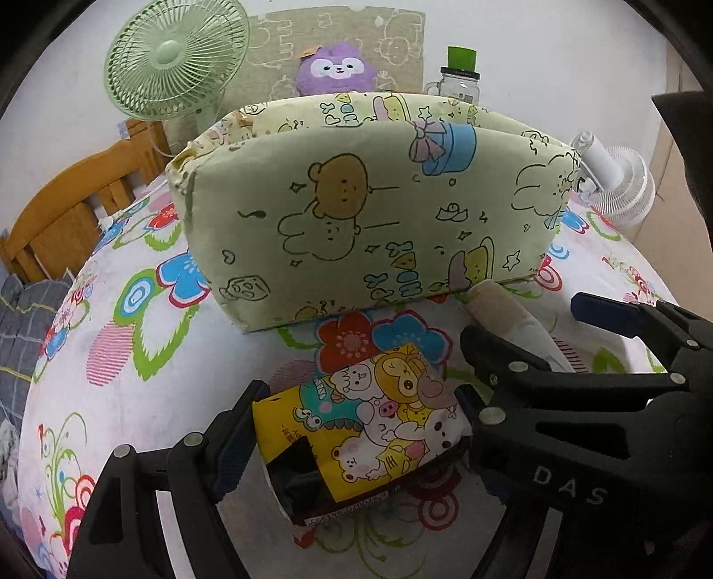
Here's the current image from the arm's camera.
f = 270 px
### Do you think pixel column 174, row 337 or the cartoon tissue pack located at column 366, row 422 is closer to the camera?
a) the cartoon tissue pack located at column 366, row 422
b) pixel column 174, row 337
a

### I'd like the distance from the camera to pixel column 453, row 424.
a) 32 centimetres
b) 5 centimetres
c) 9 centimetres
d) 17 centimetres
c

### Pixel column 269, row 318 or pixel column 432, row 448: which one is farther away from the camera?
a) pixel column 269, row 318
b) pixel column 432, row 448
a

